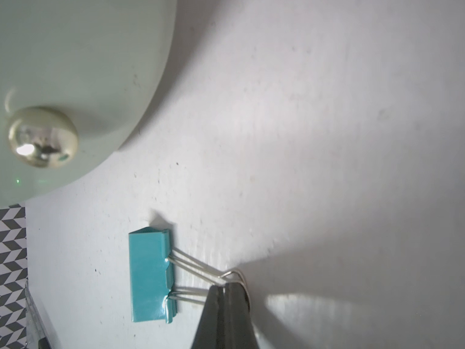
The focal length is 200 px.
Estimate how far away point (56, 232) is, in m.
0.29
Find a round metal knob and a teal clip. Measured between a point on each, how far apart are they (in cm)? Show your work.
Round metal knob: pixel (43, 139), depth ≈ 6.5 cm
Teal clip: pixel (151, 267), depth ≈ 11.0 cm
Difference in the image plane ≈ 6.2 cm
Depth difference = 11.0 - 6.5 = 4.5 cm
Straight-line distance = √(difference in the image plane² + depth difference²) = √(6.2² + 4.5²) = 7.7 cm
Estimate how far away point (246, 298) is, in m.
0.09
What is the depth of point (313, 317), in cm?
6.8
